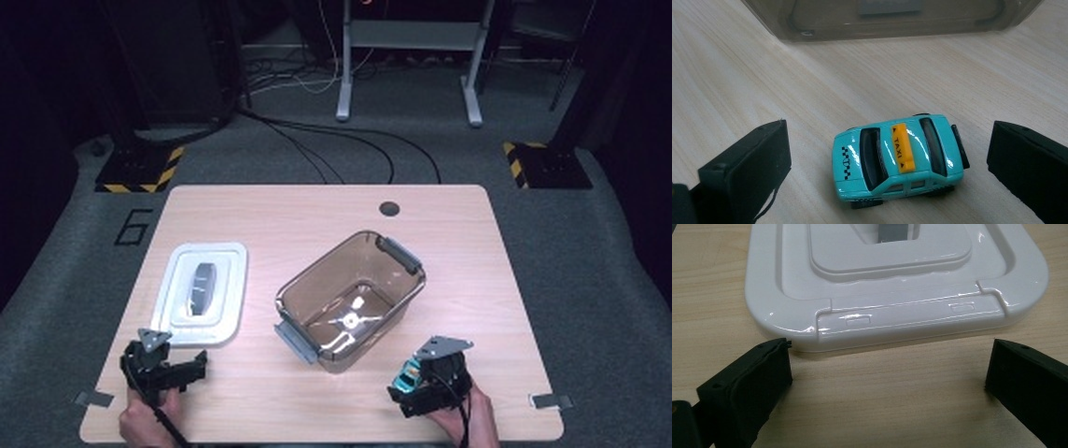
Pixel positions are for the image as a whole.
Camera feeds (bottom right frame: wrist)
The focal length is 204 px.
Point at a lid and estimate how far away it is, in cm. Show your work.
Position in the image: (895, 284)
Endpoints: (745, 287), (1046, 287)
Size in the image = 1046 - 745 = 301 px
Actual size ≈ 16.4 cm
Depth = focal length * actual size / size in the image = 204 * 16.4 / 301 = 11.1 cm
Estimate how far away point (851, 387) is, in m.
0.099
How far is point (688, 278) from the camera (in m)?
0.129
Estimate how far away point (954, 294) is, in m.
0.109
